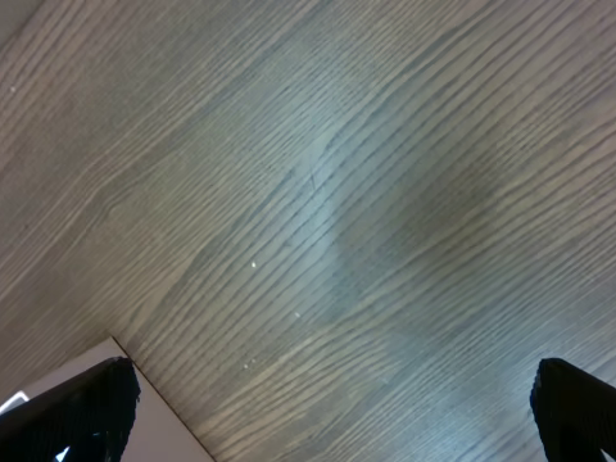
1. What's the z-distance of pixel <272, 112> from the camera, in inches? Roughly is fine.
Approximately 14 in.
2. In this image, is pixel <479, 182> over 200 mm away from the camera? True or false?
True.
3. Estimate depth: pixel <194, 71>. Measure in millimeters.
Somewhere near 356 mm.
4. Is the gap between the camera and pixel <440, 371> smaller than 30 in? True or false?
True.
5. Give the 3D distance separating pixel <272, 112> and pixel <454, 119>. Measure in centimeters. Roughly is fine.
It comes to 15 cm.
